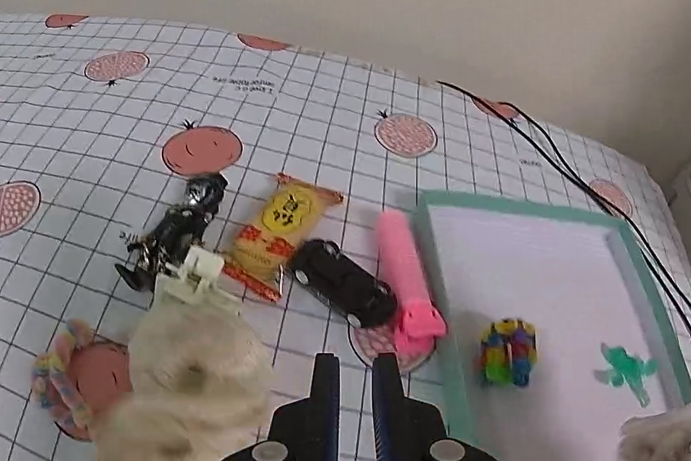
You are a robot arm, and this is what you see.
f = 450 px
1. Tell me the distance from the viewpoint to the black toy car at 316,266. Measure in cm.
28.5 cm.
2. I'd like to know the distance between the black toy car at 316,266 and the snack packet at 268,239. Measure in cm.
3.6 cm.
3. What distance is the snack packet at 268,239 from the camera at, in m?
0.290 m.
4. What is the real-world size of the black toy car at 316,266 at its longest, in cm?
7.5 cm.
